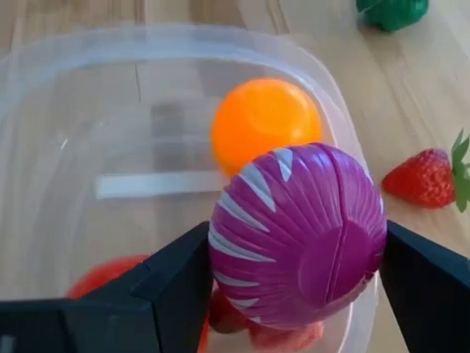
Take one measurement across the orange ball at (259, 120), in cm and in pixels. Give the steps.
Actual size ≈ 5.2 cm
Opposite edges: (211, 140), (312, 100)
Size in pixels = √((312 - 211)² + (140 - 100)²) = 109 px
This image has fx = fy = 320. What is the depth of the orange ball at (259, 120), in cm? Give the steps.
Distance = focal length · actual size / size in pixels = 320 · 5.2 / 109 = 15.3 cm
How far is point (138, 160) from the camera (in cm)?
18.4
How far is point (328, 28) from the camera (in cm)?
24.0
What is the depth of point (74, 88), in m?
0.204
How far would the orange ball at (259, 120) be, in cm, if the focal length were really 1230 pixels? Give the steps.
Distance = focal length · actual size / size in pixels = 1230 · 5.2 / 109 = 58.7 cm
